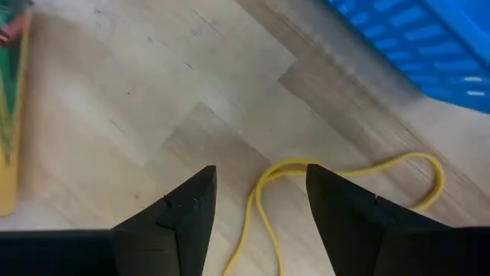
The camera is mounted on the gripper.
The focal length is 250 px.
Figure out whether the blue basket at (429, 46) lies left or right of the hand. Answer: My answer: right.
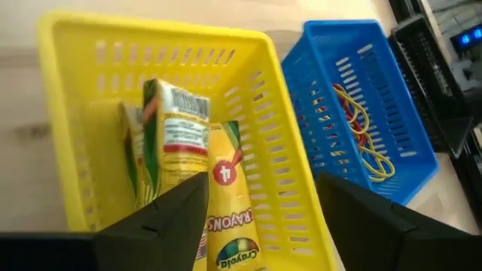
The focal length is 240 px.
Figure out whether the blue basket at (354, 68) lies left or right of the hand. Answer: My answer: right.
